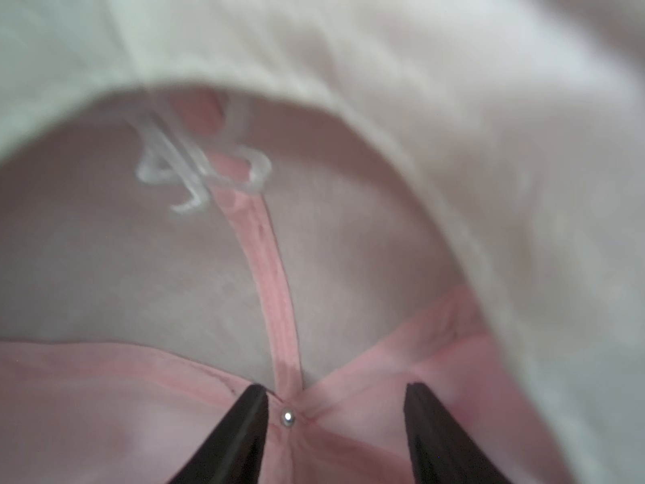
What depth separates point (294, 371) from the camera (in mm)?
115

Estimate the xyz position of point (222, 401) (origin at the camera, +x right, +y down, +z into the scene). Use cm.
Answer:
(-4.2, 6.4, 11.6)

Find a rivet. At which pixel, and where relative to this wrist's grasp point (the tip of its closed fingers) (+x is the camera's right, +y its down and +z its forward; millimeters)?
(288, 415), offset (-16, 18, 20)

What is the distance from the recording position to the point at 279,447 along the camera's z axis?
0.368ft

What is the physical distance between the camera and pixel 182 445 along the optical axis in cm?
11.3

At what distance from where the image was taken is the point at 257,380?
11.7 cm

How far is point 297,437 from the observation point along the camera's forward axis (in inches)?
4.45

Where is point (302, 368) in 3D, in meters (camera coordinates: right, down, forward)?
(-0.008, 0.050, 0.115)

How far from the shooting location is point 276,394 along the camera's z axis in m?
0.12

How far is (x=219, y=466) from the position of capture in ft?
0.22

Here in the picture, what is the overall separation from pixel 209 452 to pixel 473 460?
0.06 meters

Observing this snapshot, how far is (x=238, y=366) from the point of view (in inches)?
4.59

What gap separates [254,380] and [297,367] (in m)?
0.02

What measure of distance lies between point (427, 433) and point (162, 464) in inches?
4.36
